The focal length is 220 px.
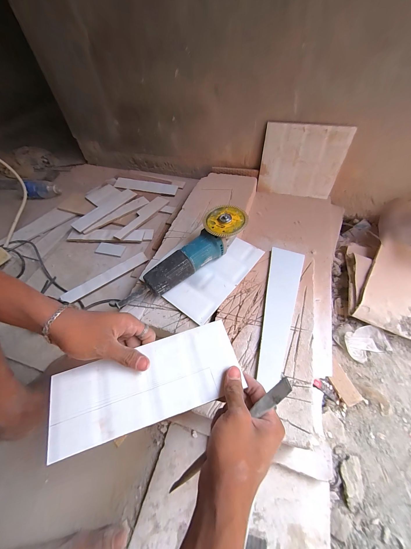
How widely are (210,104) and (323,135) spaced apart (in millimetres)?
361

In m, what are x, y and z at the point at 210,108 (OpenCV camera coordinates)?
(0.016, -0.536, 0.704)

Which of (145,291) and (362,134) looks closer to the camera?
(145,291)

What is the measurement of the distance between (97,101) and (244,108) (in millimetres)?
546

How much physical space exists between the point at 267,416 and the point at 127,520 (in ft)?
1.068

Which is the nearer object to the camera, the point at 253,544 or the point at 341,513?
the point at 253,544

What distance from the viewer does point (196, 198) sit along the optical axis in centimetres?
69.7

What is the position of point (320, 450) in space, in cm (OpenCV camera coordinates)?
(20.4, 31.3, 38.7)

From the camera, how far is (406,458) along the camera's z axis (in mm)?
480

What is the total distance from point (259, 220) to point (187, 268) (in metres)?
0.382

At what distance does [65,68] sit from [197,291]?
947 mm

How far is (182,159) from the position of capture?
849 mm

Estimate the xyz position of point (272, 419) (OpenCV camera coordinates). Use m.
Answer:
(0.076, 0.166, 0.249)

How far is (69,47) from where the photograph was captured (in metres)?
0.726

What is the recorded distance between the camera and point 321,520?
1.149 ft

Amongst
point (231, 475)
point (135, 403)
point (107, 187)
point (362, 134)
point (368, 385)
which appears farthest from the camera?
point (107, 187)

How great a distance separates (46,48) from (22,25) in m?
0.087

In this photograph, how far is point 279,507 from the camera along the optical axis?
355 mm

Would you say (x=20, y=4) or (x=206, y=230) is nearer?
(x=206, y=230)

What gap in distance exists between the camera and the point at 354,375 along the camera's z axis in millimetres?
571

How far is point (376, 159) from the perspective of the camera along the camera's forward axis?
2.177 feet

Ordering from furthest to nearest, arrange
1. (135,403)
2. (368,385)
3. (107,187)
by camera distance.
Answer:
(107,187) > (368,385) > (135,403)

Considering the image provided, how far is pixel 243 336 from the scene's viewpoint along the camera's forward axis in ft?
1.430
